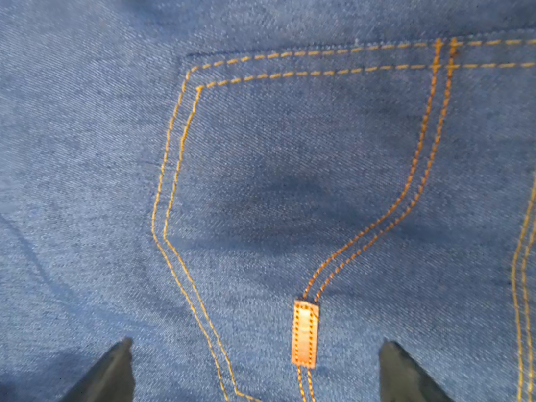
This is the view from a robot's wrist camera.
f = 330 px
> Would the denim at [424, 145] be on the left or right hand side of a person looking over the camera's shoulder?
right
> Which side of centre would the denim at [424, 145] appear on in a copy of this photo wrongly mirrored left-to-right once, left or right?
left
